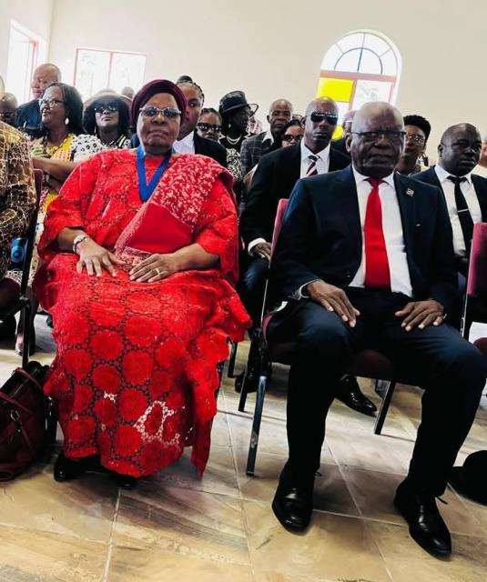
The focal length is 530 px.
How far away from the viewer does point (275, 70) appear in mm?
9578

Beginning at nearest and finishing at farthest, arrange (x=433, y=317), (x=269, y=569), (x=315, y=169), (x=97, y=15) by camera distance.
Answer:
(x=269, y=569) < (x=433, y=317) < (x=315, y=169) < (x=97, y=15)

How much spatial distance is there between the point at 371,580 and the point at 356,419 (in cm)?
118

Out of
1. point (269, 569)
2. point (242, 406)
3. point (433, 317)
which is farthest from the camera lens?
point (242, 406)

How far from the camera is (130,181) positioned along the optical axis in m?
2.07

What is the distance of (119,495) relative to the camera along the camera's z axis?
5.59 feet

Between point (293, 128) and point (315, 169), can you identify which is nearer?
point (315, 169)

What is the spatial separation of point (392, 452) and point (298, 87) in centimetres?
854

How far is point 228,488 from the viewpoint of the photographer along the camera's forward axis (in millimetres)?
1847

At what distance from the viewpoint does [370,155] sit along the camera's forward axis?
6.79 ft

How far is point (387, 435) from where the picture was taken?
2.52 meters

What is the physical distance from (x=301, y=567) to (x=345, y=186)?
1344 mm

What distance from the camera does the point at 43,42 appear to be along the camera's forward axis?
30.7ft

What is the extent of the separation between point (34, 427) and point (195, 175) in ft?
3.56

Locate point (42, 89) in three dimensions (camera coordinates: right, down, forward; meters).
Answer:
(-1.66, -1.66, 4.40)

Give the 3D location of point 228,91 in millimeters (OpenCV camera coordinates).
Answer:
(-280, -3612, 9648)

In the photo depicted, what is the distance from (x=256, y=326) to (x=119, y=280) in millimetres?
954

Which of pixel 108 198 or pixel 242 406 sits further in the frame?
pixel 242 406

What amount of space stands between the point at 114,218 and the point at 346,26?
8.90m

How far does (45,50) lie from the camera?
9.53 m

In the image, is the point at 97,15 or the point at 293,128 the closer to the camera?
the point at 293,128

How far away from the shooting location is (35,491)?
166 centimetres

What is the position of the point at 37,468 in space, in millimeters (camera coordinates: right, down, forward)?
(-690, 597, 1789)
